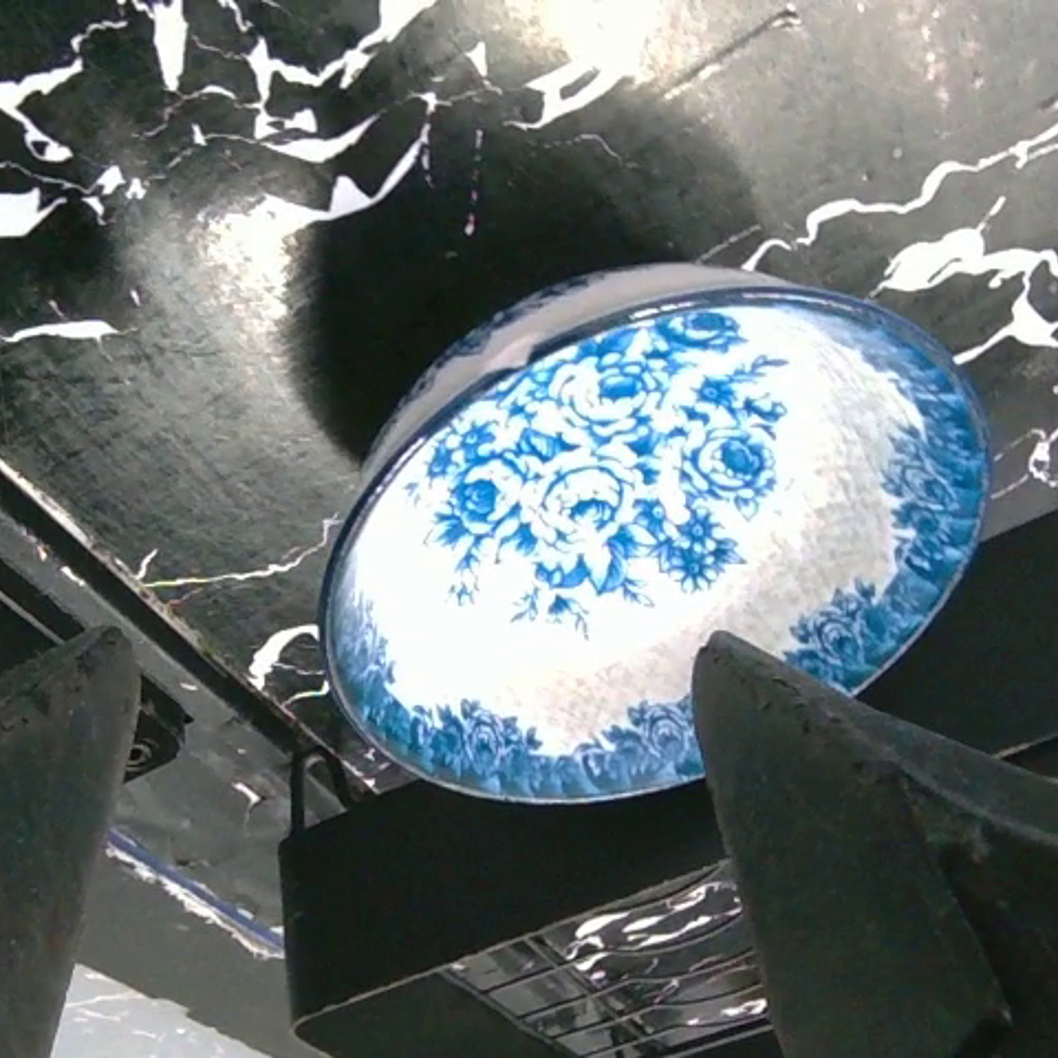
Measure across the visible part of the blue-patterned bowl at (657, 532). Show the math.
Real size ≈ 11.3 cm
Edge pixels: (334, 693), (947, 353)
Size in the image = sqrt((947 - 334)^2 + (693 - 353)^2) = 701 px
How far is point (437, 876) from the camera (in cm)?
23.9
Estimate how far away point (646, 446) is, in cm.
20.4
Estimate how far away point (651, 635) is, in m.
0.216
